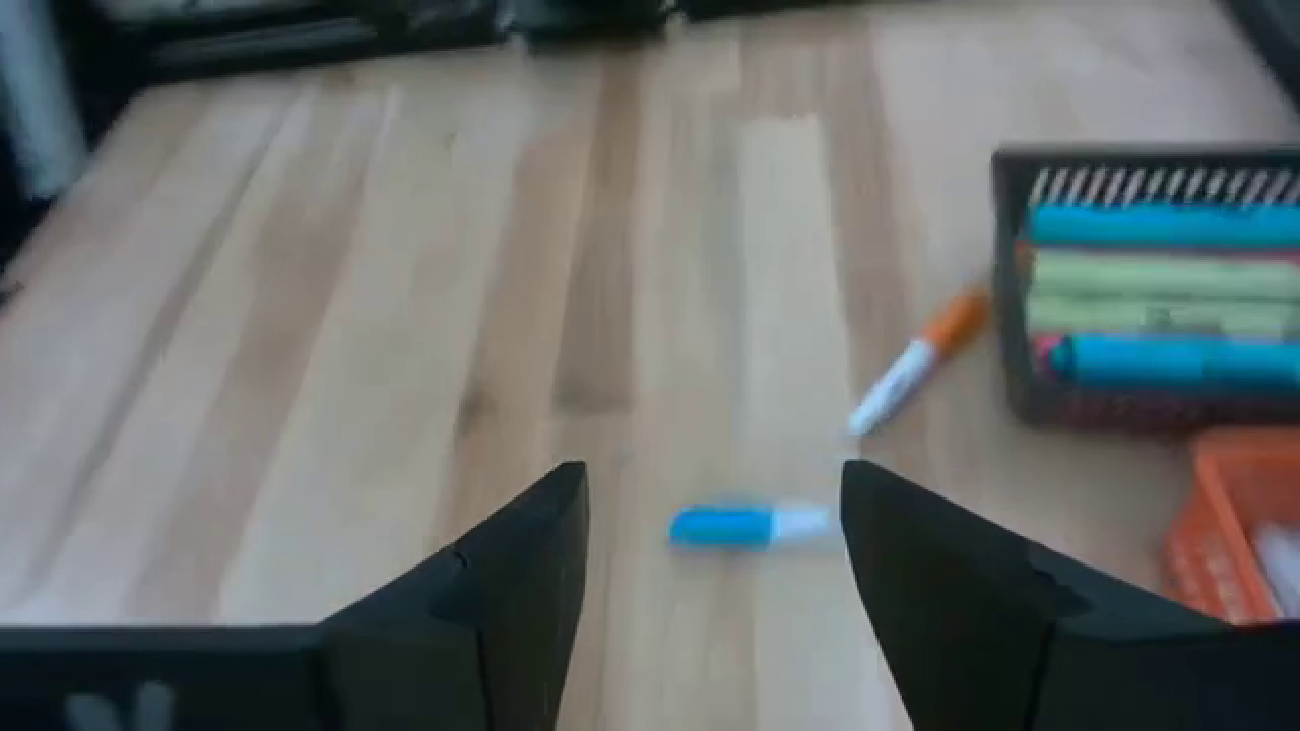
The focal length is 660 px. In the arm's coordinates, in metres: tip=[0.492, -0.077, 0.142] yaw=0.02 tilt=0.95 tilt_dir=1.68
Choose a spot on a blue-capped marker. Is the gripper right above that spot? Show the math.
Blue-capped marker: at (760, 526)
Going straight down, the gripper lands at: (730, 650)
Error right in the image ≈ 0.014 m
Error up in the image ≈ 0.041 m
Image right, in the arm's axes = (cos(yaw), sin(yaw)) = (cos(0.02), sin(0.02)) = (1.000, 0.020)
Image up, in the arm's axes = (-sin(yaw), cos(yaw)) = (-0.020, 1.000)
Move = error right × image right + error up × image up = 0.014 × (1.000, 0.020) + 0.041 × (-0.020, 1.000) = (0.013, 0.041) m
Goal = tip + move = (0.492, -0.077) + (0.013, 0.041) = (0.505, -0.036) m
Distance to move = √(0.013² + 0.041²) = 0.043 m
Lined up (within 0.02 m)? 0.043 ≥ 0.02, so no
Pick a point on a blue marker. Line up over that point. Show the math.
Blue marker: at (1193, 364)
Going straight down, the gripper lands at: (730, 650)
Error right in the image ≈ 0.163 m
Error up in the image ≈ 0.081 m
Image right, in the arm's axes = (cos(yaw), sin(yaw)) = (cos(0.02), sin(0.02)) = (1.000, 0.020)
Image up, in the arm's axes = (-sin(yaw), cos(yaw)) = (-0.020, 1.000)
Move = error right × image right + error up × image up = 0.163 × (1.000, 0.020) + 0.081 × (-0.020, 1.000) = (0.161, 0.084) m
Goal = tip + move = (0.492, -0.077) + (0.161, 0.084) = (0.653, 0.007) m
Distance to move = √(0.161² + 0.084²) = 0.182 m
Lined up to begin with (within 0.02 m)? 0.182 ≥ 0.02, so no
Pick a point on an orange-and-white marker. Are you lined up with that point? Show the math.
Orange-and-white marker: at (949, 331)
Going straight down, the gripper lands at: (730, 650)
Error right in the image ≈ 0.097 m
Error up in the image ≈ 0.120 m
Image right, in the arm's axes = (cos(yaw), sin(yaw)) = (cos(0.02), sin(0.02)) = (1.000, 0.020)
Image up, in the arm's axes = (-sin(yaw), cos(yaw)) = (-0.020, 1.000)
Move = error right × image right + error up × image up = 0.097 × (1.000, 0.020) + 0.120 × (-0.020, 1.000) = (0.095, 0.122) m
Goal = tip + move = (0.492, -0.077) + (0.095, 0.122) = (0.587, 0.045) m
Distance to move = √(0.095² + 0.122²) = 0.155 m
Lined up (within 0.02 m)? 0.155 ≥ 0.02, so no
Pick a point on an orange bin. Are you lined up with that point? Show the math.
Orange bin: at (1248, 457)
Going straight down, the gripper lands at: (730, 650)
Error right in the image ≈ 0.153 m
Error up in the image ≈ 0.040 m
Image right, in the arm's axes = (cos(yaw), sin(yaw)) = (cos(0.02), sin(0.02)) = (1.000, 0.020)
Image up, in the arm's axes = (-sin(yaw), cos(yaw)) = (-0.020, 1.000)
Move = error right × image right + error up × image up = 0.153 × (1.000, 0.020) + 0.040 × (-0.020, 1.000) = (0.152, 0.043) m
Goal = tip + move = (0.492, -0.077) + (0.152, 0.043) = (0.644, -0.034) m
Distance to move = √(0.152² + 0.043²) = 0.158 m
Lined up (within 0.02 m)? 0.158 ≥ 0.02, so no
